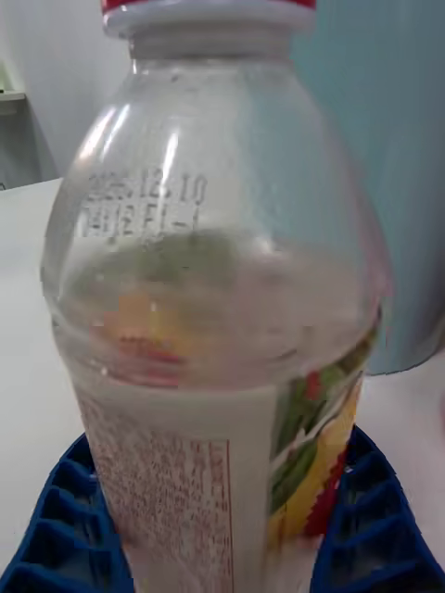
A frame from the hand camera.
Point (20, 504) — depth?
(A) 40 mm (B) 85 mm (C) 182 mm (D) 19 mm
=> (C) 182 mm
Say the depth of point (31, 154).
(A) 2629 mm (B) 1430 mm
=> (B) 1430 mm
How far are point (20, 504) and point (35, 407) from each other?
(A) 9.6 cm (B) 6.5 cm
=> (B) 6.5 cm
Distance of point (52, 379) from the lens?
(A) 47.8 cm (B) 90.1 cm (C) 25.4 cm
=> (C) 25.4 cm
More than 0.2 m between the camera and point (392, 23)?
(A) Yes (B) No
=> (B) No
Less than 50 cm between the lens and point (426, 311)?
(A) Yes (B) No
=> (A) Yes
